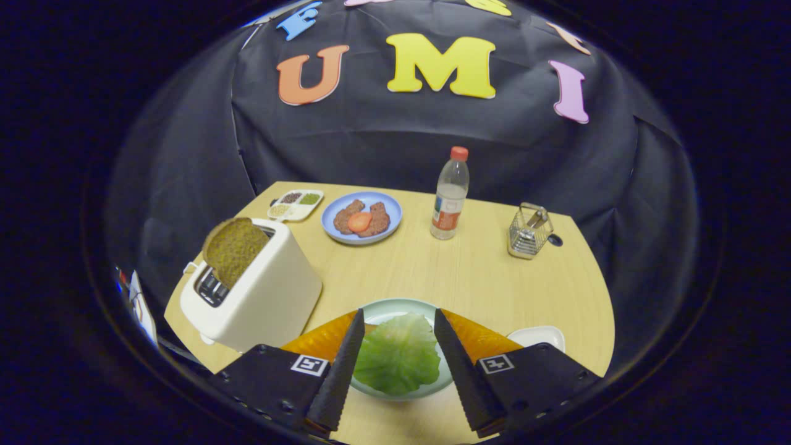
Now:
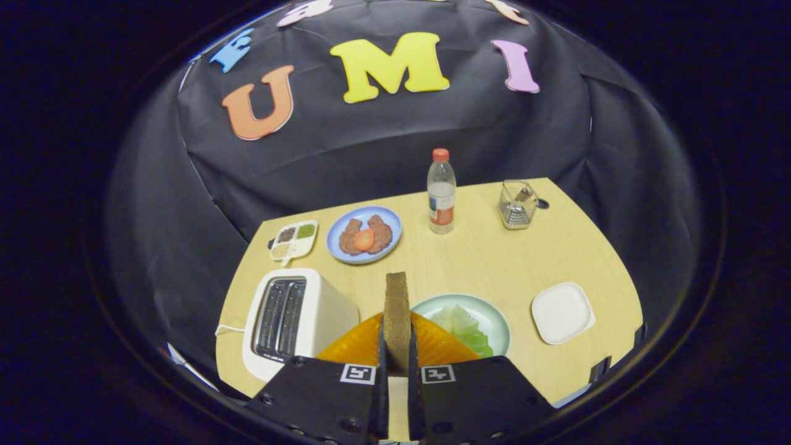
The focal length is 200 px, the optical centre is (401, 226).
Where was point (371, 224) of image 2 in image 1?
[373, 209]
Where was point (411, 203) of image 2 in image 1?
[421, 201]
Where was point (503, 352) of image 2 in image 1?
[448, 381]
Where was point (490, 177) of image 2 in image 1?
[511, 200]
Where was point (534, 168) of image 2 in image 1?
[561, 204]
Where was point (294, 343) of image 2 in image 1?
[230, 288]
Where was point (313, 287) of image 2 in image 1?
[276, 241]
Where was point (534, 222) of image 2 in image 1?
[540, 256]
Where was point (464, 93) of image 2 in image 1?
[508, 106]
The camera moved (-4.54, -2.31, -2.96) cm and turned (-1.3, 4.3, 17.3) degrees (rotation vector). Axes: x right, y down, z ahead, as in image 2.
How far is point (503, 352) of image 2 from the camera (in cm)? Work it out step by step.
In image 1: (448, 381)
Lens distortion: too large to triangulate
Depth: about 22.8 cm
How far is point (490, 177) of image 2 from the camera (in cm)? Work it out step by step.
In image 1: (511, 200)
Lens distortion: too large to triangulate
Depth: about 78.0 cm
